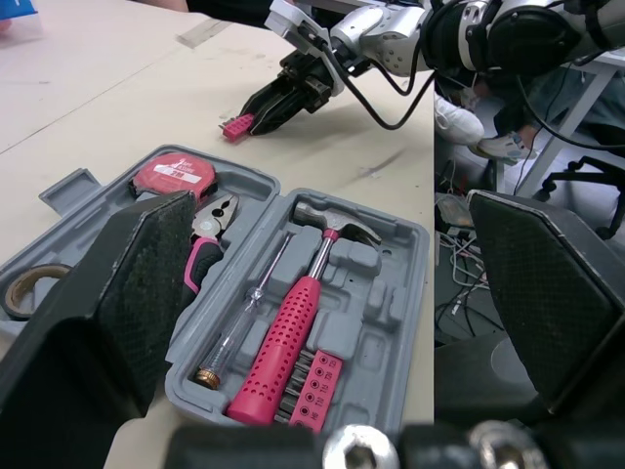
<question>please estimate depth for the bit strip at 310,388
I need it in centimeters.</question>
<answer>20.7cm</answer>
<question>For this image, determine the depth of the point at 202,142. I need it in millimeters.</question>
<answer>405mm</answer>
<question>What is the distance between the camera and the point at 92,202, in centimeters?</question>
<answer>28.2cm</answer>
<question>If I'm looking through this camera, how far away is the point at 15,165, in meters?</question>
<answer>0.359m</answer>
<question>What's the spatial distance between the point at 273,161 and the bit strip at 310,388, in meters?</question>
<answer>0.250m</answer>
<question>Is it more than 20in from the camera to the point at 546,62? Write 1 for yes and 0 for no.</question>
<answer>0</answer>
